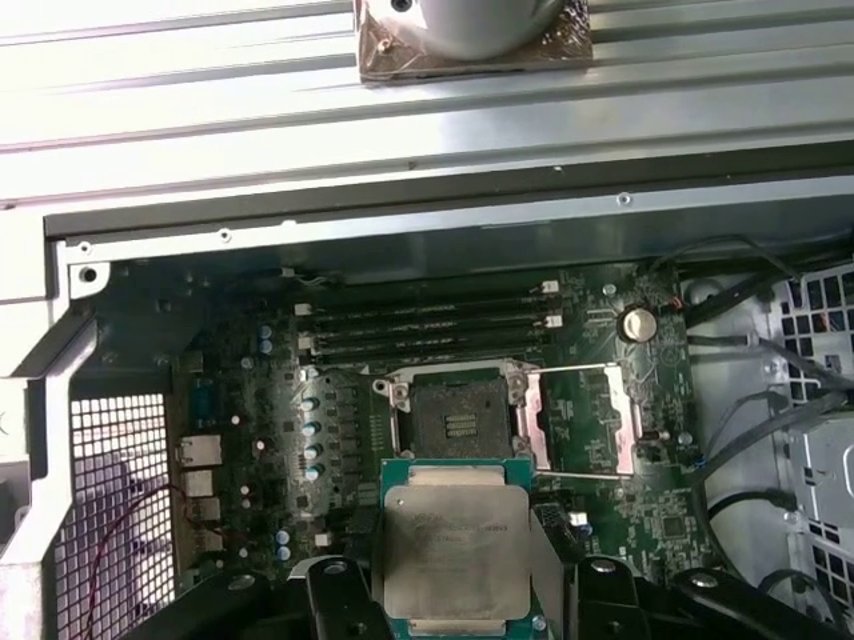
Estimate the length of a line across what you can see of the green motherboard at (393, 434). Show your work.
Actual span ≈ 28.2 cm
Edges: (222, 443), (694, 420)
Span in pixels = √((694 - 222)² + (443 - 420)²) = 473 px
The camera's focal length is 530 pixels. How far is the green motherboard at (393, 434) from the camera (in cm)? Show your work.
Depth = focal length · actual span / span in pixels = 530 · 28.2 / 473 = 31.6 cm
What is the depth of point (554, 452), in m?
0.320
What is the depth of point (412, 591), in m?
0.155
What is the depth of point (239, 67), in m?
0.372
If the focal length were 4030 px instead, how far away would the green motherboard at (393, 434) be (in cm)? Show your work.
Depth = focal length · actual span / span in pixels = 4030 · 28.2 / 473 = 240.3 cm
